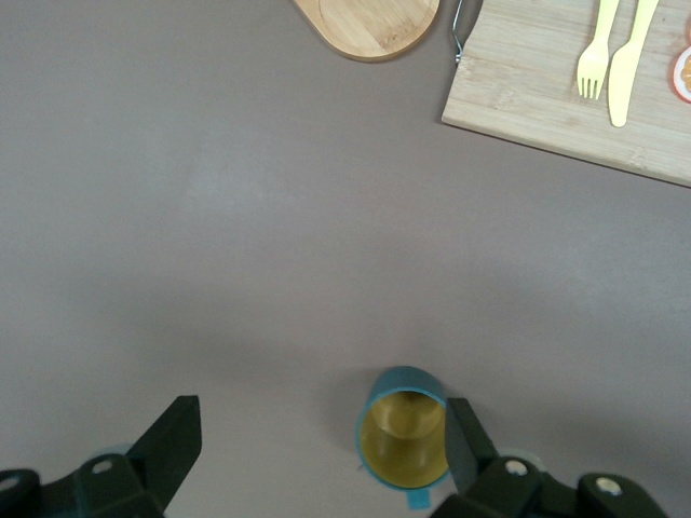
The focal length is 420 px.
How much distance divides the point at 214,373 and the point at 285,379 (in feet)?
0.261

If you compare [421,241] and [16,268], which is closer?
[421,241]

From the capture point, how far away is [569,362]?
0.405m

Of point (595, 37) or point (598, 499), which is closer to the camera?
point (598, 499)

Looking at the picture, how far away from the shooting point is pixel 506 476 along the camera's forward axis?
0.101 metres

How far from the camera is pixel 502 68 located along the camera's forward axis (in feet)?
1.347

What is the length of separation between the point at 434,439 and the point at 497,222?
8.69 inches

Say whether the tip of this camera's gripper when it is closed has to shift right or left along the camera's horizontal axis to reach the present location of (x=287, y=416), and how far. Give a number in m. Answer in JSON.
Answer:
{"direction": "left", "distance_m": 0.054}

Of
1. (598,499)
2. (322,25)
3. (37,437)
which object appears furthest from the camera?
(37,437)

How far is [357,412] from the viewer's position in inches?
16.88

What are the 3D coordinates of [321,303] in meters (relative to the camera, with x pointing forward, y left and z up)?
(0.439, 0.029, -0.042)

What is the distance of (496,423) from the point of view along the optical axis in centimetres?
41.1

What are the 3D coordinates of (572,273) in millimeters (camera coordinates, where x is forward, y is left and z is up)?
(408, -220, -10)

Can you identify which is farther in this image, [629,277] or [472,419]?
[629,277]

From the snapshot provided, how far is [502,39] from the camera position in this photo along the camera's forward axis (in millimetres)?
412

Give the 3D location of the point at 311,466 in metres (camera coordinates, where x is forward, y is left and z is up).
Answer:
(0.432, 0.039, -0.211)

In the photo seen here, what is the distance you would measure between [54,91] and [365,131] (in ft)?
1.237

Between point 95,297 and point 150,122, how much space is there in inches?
8.24

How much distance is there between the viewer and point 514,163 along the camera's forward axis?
420 mm

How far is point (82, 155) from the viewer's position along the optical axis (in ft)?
1.590

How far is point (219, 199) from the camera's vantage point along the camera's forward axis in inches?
18.11

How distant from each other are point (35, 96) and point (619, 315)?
2.265 ft

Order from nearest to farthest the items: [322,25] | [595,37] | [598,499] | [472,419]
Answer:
[598,499], [472,419], [595,37], [322,25]

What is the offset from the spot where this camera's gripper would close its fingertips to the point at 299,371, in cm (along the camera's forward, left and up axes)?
(27.5, 4.1, -5.1)

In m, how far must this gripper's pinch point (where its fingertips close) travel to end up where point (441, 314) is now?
0.279

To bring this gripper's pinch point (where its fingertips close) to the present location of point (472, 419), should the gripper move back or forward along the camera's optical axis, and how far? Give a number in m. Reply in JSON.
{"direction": "back", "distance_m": 0.033}

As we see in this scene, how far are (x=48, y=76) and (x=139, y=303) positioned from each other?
0.298 m
